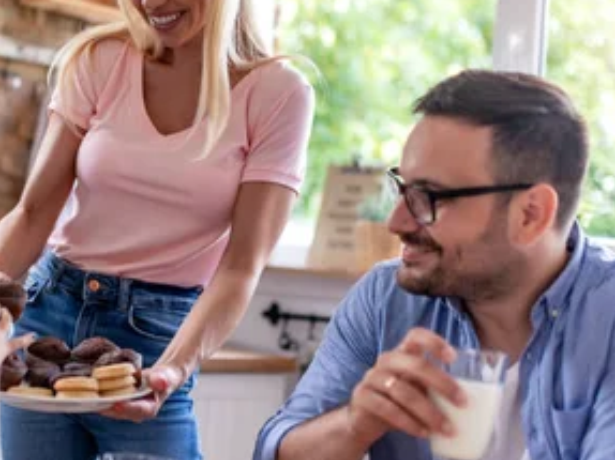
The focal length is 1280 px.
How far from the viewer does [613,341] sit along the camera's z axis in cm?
168

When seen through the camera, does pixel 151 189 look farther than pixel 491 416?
Yes

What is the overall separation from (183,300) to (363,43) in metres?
1.93

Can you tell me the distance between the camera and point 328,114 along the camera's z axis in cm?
401

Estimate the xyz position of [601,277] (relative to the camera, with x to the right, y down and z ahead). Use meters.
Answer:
(0.39, 0.06, 1.76)

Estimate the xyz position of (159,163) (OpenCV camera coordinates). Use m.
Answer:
(-0.25, -0.11, 2.19)

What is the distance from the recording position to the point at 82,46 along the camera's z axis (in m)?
2.32

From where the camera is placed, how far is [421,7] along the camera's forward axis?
3834 mm

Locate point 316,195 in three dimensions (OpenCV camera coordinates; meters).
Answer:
(0.03, -0.11, 4.04)

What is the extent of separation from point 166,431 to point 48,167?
564 mm

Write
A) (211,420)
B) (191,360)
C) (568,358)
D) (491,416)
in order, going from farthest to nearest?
(211,420) > (191,360) > (568,358) > (491,416)

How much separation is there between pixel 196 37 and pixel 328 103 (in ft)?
5.79

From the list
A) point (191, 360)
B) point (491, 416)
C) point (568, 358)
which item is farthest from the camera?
point (191, 360)

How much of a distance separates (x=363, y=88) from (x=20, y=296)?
2.14 meters

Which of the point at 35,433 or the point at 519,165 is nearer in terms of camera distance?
the point at 519,165

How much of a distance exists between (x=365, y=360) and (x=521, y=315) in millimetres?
235

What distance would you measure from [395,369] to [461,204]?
1.11ft

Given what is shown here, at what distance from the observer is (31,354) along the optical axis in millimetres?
1952

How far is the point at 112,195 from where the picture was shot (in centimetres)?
222

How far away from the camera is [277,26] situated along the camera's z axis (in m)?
4.23

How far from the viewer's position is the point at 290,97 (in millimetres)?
2224

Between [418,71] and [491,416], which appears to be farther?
[418,71]

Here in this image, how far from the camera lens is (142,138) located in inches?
87.3
